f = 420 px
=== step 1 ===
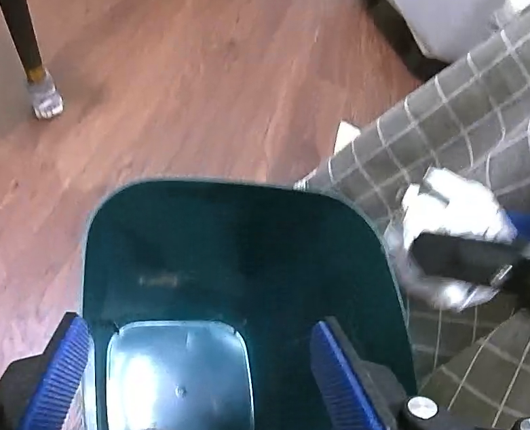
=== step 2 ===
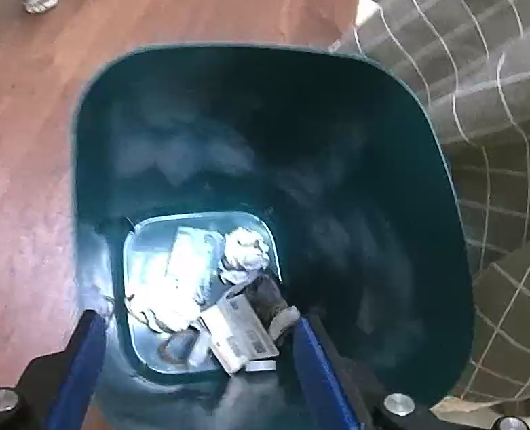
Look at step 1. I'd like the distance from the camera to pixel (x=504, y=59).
Close to 28.4 cm.
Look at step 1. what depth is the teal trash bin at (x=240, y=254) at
39.7 cm.
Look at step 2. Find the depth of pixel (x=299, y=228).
45.8 cm, roughly.
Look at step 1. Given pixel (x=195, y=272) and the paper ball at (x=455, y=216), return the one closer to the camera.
It looks like the paper ball at (x=455, y=216) is nearer.
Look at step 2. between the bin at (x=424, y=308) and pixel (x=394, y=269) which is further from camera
Pixel (x=394, y=269), it's more distant.
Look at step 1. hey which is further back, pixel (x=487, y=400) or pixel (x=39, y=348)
Pixel (x=39, y=348) is further.
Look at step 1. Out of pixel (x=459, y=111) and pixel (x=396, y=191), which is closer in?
The nearer one is pixel (x=459, y=111).
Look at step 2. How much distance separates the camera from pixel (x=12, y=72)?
It's about 47.3 cm away.
